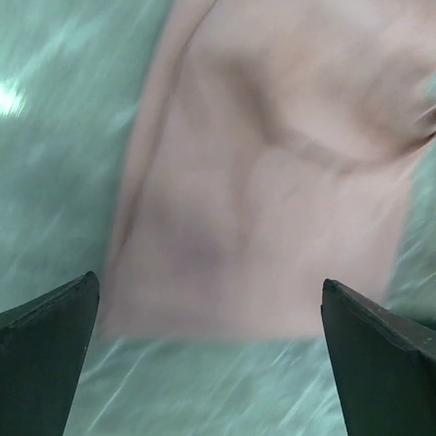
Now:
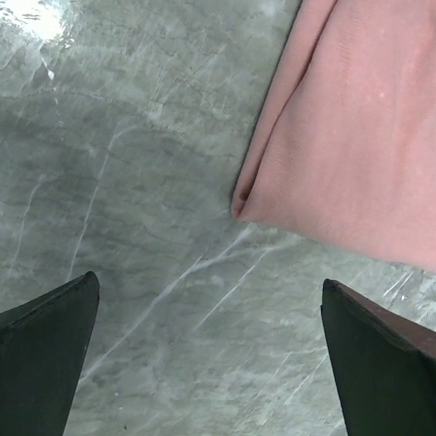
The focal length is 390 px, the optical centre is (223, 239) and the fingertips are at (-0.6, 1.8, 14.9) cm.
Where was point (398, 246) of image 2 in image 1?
[268, 322]
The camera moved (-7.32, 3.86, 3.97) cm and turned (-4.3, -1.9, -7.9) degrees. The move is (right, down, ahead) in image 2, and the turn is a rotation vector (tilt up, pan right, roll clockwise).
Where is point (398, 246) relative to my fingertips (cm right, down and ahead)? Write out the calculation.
In image 1: (268, 322)
Lens distortion: small
Corrected for the turn = (268, 322) rotated by (4.3, 1.9, 7.9) degrees = (271, 298)
Parallax in x = 271 - 398 = -127 px
Pixels from centre = 271 - 223 = 48 px
Depth = (focal length * move right - pixels from centre * move ahead) / parallax = (390 * (-7.32) - 48 * 3.97) / (-127) = (-2854.8 - 190.56) / (-127) = -3045.36 / (-127) = 24.0 cm
Right of the camera = (x - centre x) * depth / focal length = (398 - 223) * 24.0 / 390 = 10.8 cm
Down from the camera = (y - centre y) * depth / focal length = (246 - 239) * 24.0 / 390 = 0.4 cm
From the fingertips = (right, down, depth) - fingertips = (10.8, 0.4, 24.0) - (-0.6, 1.8, 14.9) = (11.4, -1.4, 9.1) cm
Between the fingers? no
